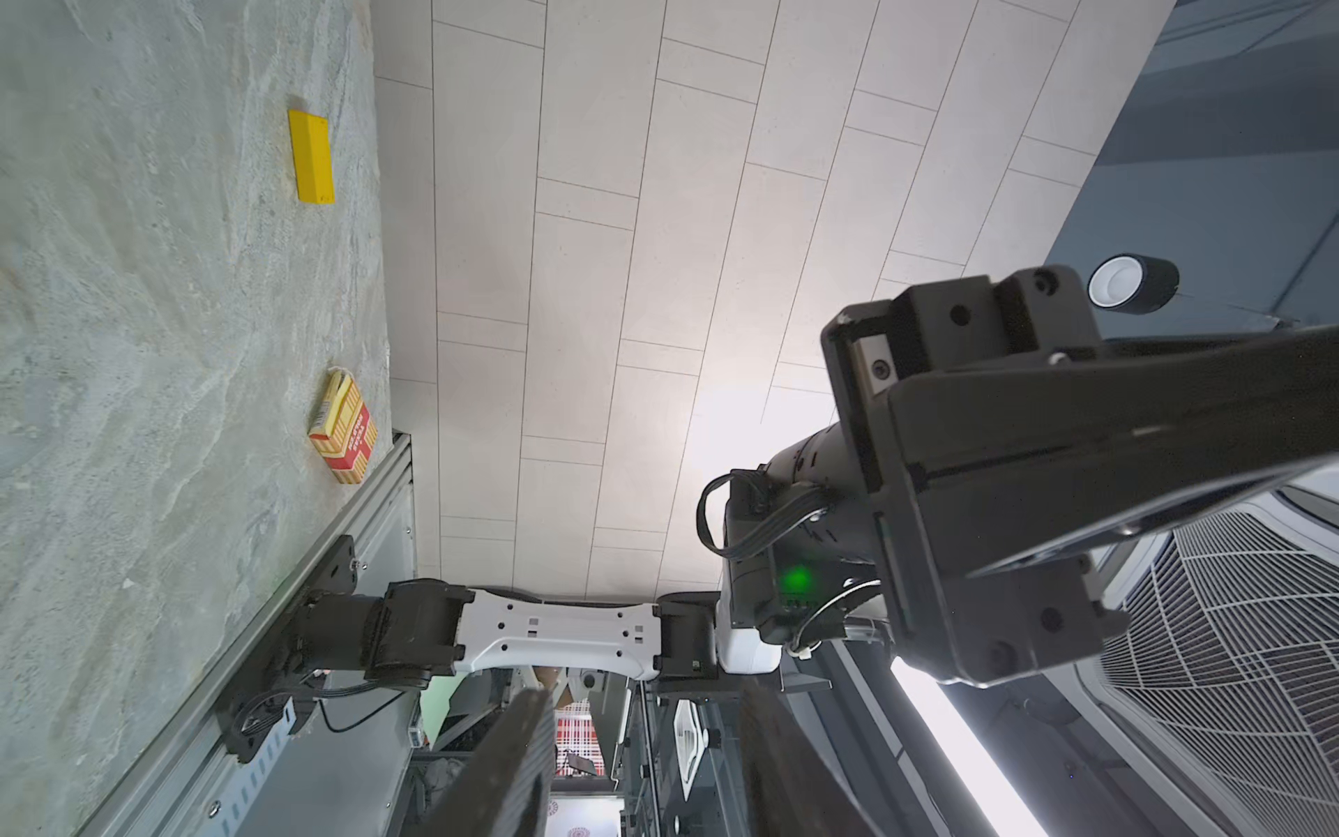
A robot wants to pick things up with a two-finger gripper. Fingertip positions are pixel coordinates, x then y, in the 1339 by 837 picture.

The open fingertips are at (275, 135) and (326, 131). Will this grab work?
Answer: Yes

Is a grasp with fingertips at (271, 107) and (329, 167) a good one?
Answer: Yes

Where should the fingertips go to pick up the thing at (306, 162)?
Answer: [[297, 97], [317, 210]]

